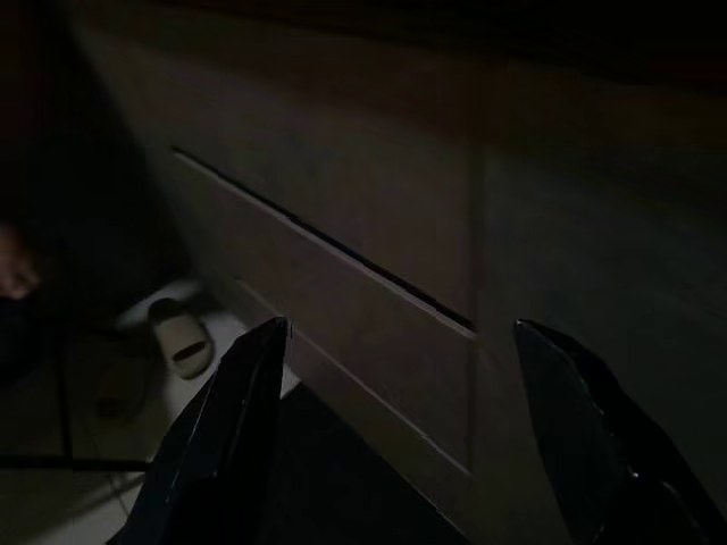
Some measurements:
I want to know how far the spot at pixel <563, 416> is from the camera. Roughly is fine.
86 mm
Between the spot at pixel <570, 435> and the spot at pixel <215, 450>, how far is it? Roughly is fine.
62 mm
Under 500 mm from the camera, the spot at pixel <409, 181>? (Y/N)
Y
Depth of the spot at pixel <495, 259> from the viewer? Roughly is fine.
261 mm
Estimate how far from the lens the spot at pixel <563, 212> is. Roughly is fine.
208 mm
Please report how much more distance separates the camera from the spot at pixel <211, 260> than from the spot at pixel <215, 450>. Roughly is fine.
800 mm
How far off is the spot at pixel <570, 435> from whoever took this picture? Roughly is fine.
84 mm
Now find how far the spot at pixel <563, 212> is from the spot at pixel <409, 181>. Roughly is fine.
99 mm
